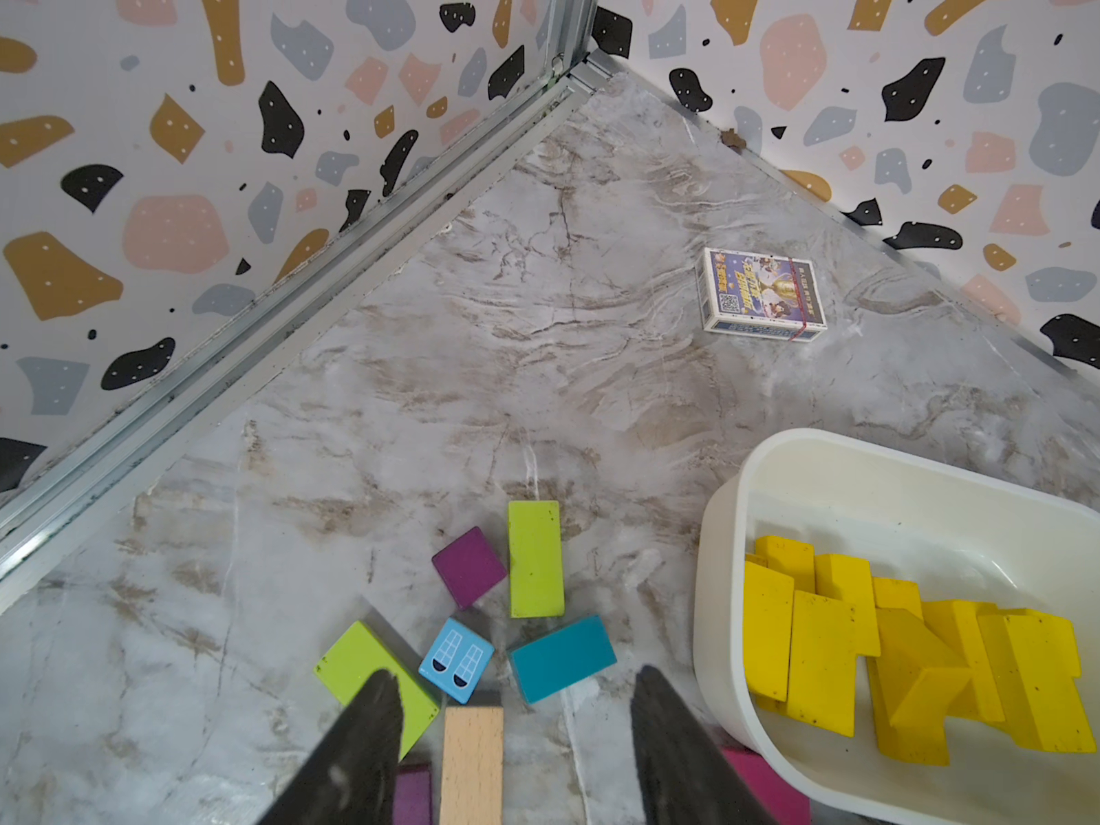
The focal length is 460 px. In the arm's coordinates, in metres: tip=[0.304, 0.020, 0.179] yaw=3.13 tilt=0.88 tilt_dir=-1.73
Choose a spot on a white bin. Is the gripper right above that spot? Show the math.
White bin: pixel (977, 537)
Where the gripper would land: (469, 660)
Gap right in the image ≈ 0.311 m
Gap up in the image ≈ 0.061 m
Image right, in the arm's axes = (cos(yaw), sin(yaw)) = (cos(3.13), sin(3.13)) = (-1.000, 0.012)
Image up, in the arm's axes = (-sin(yaw), cos(yaw)) = (-0.012, -1.000)
Move = gap right × image right + gap up × image up = 0.311 × (-1.000, 0.012) + 0.061 × (-0.012, -1.000) = (-0.312, -0.057) m
New position = tip + move = (0.304, 0.020) + (-0.312, -0.057) = (-0.008, -0.037) m
Distance to move = √((-0.312)² + (-0.057)²) = 0.317 m
Lined up (within 0.02 m)? 0.317 ≥ 0.02, so no
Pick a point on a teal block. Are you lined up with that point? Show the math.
Teal block: pixel (565, 657)
Where the gripper would land: (469, 660)
Gap right in the image ≈ 0.047 m
Gap up in the image ≈ 0.001 m
Image right, in the arm's axes = (cos(yaw), sin(yaw)) = (cos(3.13), sin(3.13)) = (-1.000, 0.012)
Image up, in the arm's axes = (-sin(yaw), cos(yaw)) = (-0.012, -1.000)
Move = gap right × image right + gap up × image up = 0.047 × (-1.000, 0.012) + 0.001 × (-0.012, -1.000) = (-0.047, 0.000) m
New position = tip + move = (0.304, 0.020) + (-0.047, 0.000) = (0.257, 0.020) m
Distance to move = √((-0.047)² + 0.000²) = 0.047 m
Lined up (within 0.02 m)? 0.047 ≥ 0.02, so no
